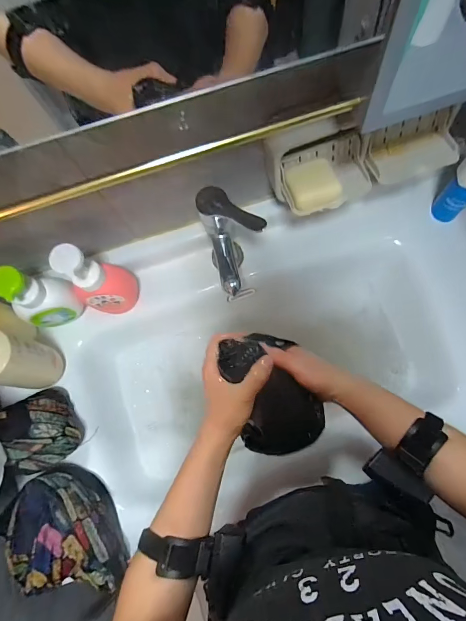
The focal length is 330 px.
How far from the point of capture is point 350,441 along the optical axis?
48.7cm

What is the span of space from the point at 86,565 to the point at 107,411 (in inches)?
9.64

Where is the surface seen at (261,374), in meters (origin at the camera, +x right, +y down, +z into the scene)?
(0.030, 0.070, 0.338)

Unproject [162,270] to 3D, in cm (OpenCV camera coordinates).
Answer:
(-12.4, -6.3, 65.5)

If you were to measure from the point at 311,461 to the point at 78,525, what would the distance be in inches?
14.29

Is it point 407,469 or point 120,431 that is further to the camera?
point 120,431

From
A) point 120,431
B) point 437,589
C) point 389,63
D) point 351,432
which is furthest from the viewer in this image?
point 120,431

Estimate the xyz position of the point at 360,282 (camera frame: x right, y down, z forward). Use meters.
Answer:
(0.258, -0.050, 0.660)

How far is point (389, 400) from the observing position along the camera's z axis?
1.172 ft

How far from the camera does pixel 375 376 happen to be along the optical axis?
63.9 cm

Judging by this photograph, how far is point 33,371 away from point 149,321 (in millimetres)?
203

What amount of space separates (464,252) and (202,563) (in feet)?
2.08

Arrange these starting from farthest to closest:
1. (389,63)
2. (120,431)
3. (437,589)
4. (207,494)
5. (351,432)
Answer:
(120,431) > (351,432) > (207,494) > (389,63) > (437,589)

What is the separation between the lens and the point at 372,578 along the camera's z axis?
205 mm

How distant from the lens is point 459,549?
0.34 metres

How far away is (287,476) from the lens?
0.50m

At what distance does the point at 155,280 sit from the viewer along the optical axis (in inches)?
25.80

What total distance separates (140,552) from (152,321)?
16.30 inches

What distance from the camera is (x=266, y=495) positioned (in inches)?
19.41

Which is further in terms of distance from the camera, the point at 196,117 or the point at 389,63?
the point at 196,117

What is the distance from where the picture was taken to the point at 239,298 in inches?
25.70

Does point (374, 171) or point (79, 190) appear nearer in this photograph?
point (79, 190)

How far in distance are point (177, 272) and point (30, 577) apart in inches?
20.54
